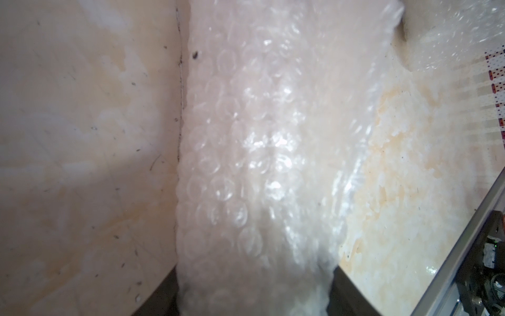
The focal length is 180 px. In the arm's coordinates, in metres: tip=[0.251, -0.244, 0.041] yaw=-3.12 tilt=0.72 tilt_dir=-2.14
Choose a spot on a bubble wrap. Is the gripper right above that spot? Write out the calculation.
Bubble wrap: at (448, 26)
Spot straight below the gripper: (235, 239)
Error right in the picture ~ 0.218 m
Error up in the picture ~ 0.188 m
Picture right, in the arm's axes = (cos(yaw), sin(yaw)) = (cos(-3.12), sin(-3.12)) = (-1.000, -0.022)
Picture up, in the arm's axes = (-sin(yaw), cos(yaw)) = (0.022, -1.000)
Move = error right * picture right + error up * picture up = 0.218 * (-1.000, -0.022) + 0.188 * (0.022, -1.000) = (-0.214, -0.193) m
New position = tip + move = (0.251, -0.244) + (-0.214, -0.193) = (0.037, -0.437) m
Length of the move = sqrt((-0.214)**2 + (-0.193)**2) = 0.288 m
Lined up (within 0.02 m)? 0.288 >= 0.02, so no
